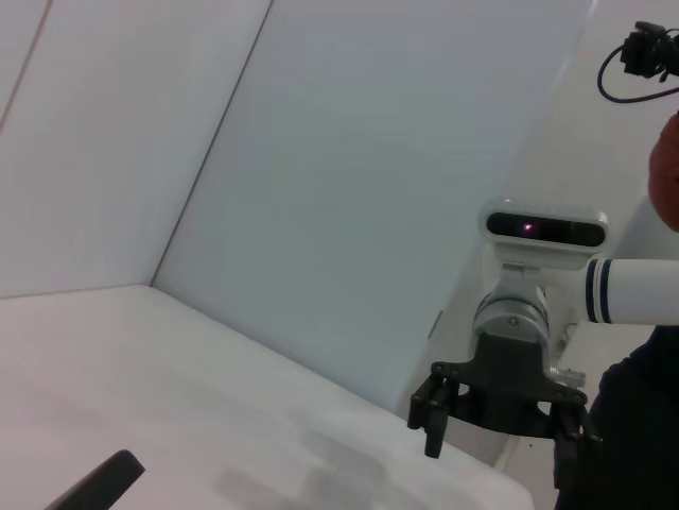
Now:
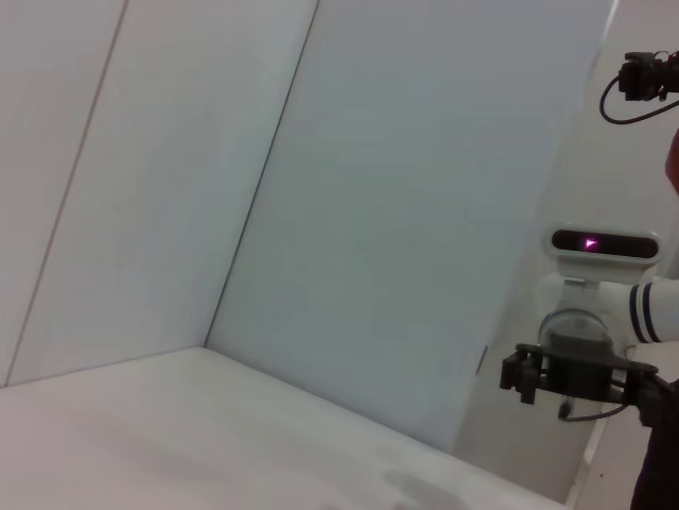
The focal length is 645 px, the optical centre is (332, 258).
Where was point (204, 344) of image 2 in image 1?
[150, 283]
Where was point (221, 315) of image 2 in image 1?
[169, 256]
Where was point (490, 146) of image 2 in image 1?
[466, 106]
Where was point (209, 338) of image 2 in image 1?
[157, 277]
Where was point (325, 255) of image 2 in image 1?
[285, 204]
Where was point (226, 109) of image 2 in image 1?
[193, 34]
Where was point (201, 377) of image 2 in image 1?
[143, 319]
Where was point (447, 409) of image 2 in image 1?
[394, 371]
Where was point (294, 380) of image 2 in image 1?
[241, 330]
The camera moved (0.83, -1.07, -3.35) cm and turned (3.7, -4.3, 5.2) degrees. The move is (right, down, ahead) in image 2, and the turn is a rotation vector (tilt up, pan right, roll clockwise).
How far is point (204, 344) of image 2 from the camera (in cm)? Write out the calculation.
In image 1: (150, 283)
Lens distortion: small
Corrected for the turn = (150, 283) rotated by (-3.7, 4.3, -5.2) degrees = (205, 338)
Disparity in y = 338 − 344 = -6 px, too small to triangulate
Depth by eye ≈ 97.9 cm
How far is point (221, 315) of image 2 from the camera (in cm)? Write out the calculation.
In image 1: (169, 256)
Lens distortion: small
Corrected for the turn = (169, 256) rotated by (-3.7, 4.3, -5.2) degrees = (222, 310)
Disparity in y = 310 − 315 = -5 px, too small to triangulate
Depth by eye ≈ 97.5 cm
